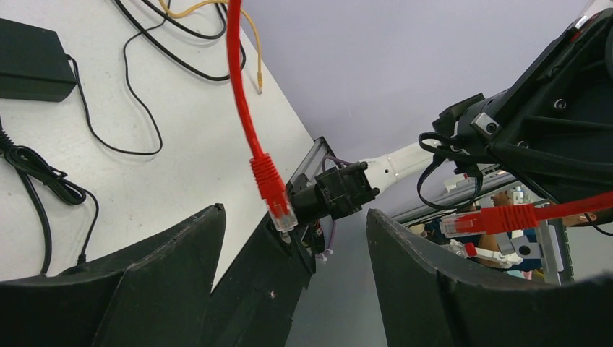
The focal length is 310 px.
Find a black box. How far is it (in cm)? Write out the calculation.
Pixel: (37, 77)
Endpoints: (37, 27), (37, 100)
Apparent span = 100 - 27 = 73 px
Real span ~ 6.4 cm
Distance = focal length * real span / apparent span = 310 * 6.4 / 73 = 27.2 cm
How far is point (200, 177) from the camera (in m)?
0.424
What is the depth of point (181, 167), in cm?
40.2
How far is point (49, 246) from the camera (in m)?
0.251
